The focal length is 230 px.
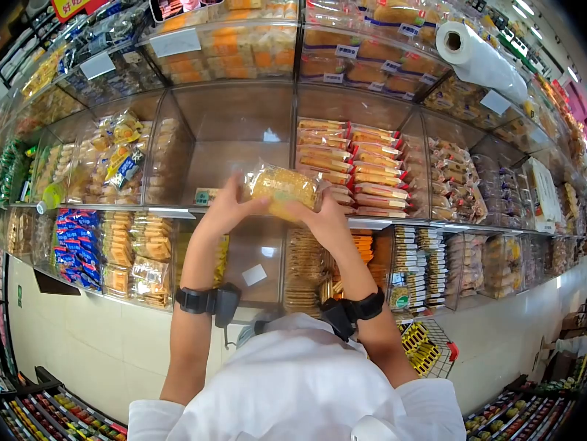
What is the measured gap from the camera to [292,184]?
0.329 meters

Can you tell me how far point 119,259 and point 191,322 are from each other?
1.465 feet

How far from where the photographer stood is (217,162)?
59.3 cm

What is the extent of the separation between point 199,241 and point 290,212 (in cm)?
13.6

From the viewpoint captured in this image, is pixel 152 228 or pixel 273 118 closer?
pixel 152 228

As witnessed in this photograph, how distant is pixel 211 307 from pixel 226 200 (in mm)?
161

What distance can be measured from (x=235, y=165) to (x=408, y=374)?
0.613 m

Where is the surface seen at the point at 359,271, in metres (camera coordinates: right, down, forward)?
(0.096, 0.073, 0.312)

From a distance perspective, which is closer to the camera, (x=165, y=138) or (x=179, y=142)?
(x=165, y=138)

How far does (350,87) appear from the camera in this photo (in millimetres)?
443

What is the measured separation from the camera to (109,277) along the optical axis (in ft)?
1.697

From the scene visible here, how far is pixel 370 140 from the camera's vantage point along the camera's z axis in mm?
532

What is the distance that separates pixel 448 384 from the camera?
20.4 centimetres

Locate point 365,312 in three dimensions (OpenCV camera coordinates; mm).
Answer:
(110, 137, 306)

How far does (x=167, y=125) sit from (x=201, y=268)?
431 mm

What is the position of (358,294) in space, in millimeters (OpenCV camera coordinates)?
(99, 111, 318)

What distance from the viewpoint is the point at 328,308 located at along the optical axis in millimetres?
324

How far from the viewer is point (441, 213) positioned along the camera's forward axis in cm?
46.5

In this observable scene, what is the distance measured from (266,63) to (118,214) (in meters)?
0.575

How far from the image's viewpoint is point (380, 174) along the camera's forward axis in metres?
0.509

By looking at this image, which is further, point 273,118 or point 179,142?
point 273,118
